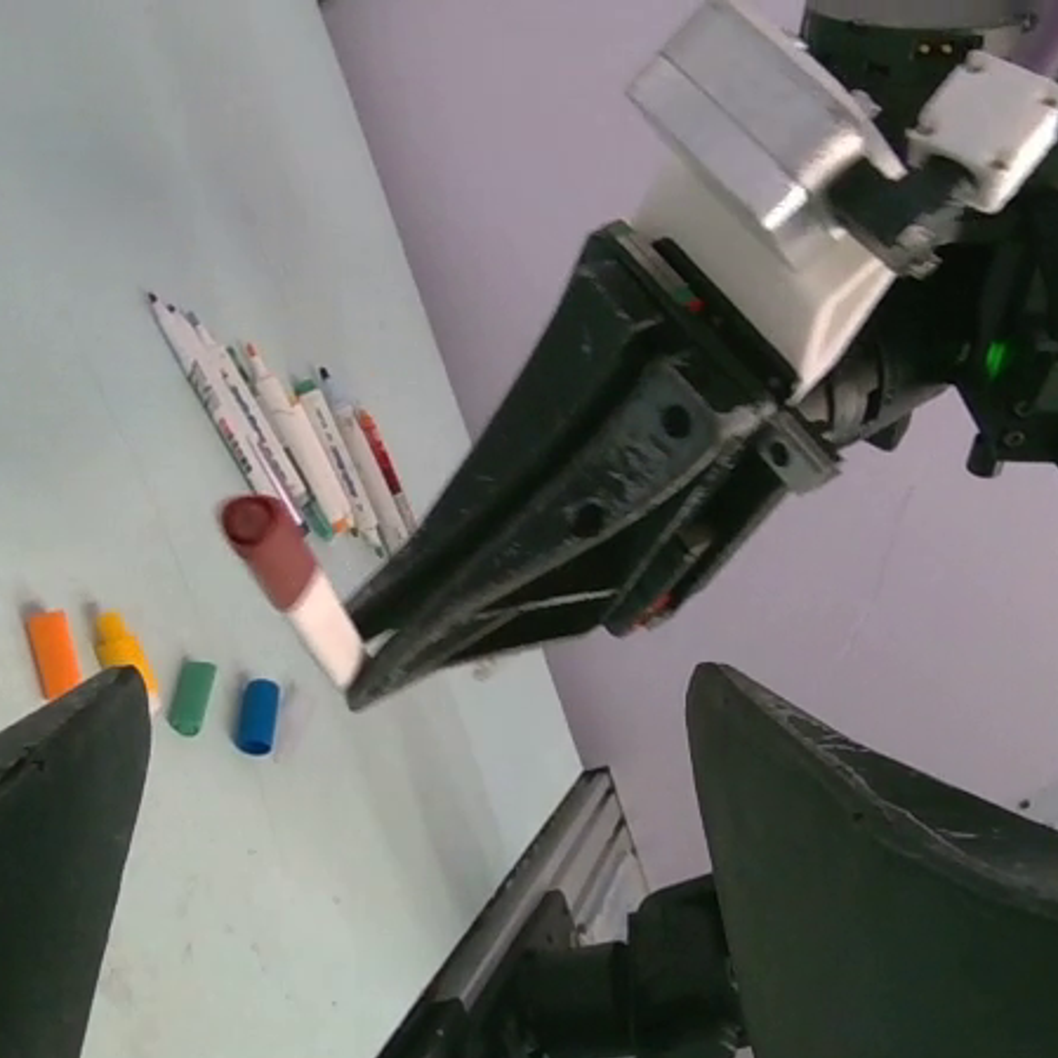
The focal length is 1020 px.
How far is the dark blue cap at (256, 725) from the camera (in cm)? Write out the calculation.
True size ≈ 3.3 cm
Edge pixels: (252, 755), (263, 680)
Apparent size = √((263 - 252)² + (755 - 680)²) = 76 px
Distance from the camera = focal length · true size / apparent size = 1020 · 3.3 / 76 = 44.3 cm
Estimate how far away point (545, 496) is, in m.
0.245
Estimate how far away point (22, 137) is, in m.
0.429
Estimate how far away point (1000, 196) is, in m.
0.179
